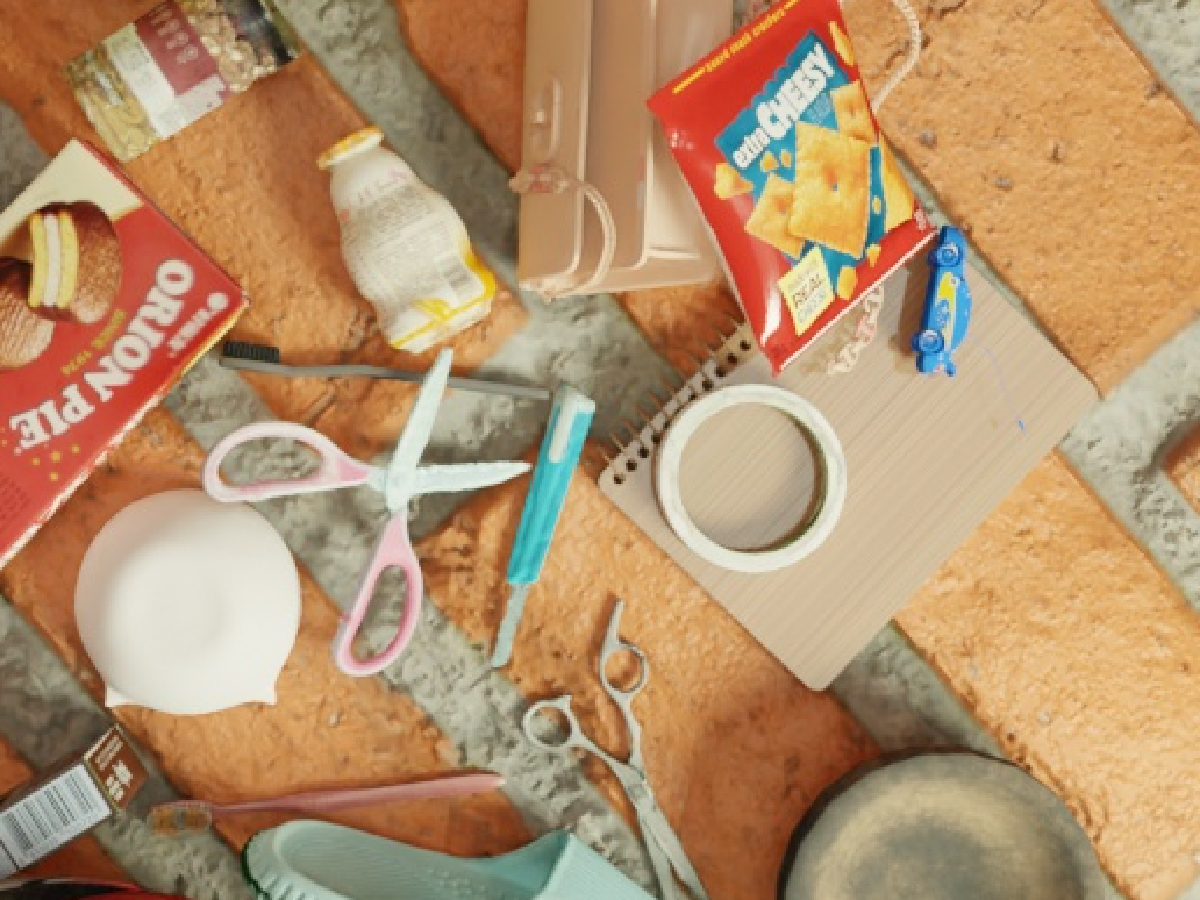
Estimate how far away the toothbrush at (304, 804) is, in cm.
108.7
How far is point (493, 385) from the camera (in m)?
1.070
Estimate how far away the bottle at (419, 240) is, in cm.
104.8
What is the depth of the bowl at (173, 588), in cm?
105.9
